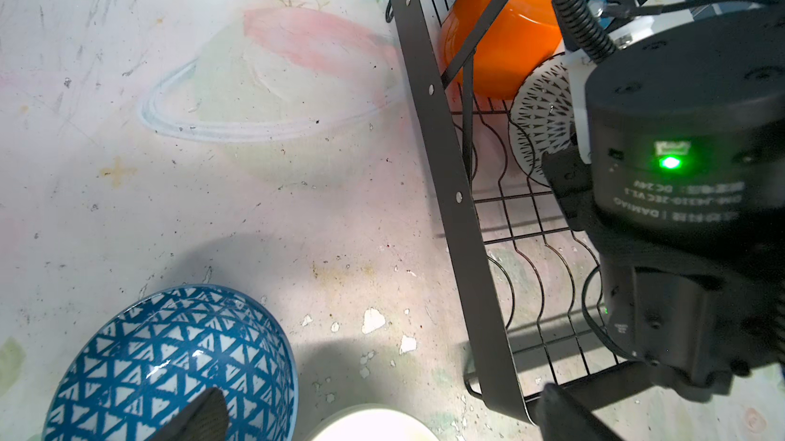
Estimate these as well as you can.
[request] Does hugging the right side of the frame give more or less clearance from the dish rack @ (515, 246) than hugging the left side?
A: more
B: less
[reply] B
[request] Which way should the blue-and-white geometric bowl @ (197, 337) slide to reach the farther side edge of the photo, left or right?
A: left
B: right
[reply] B
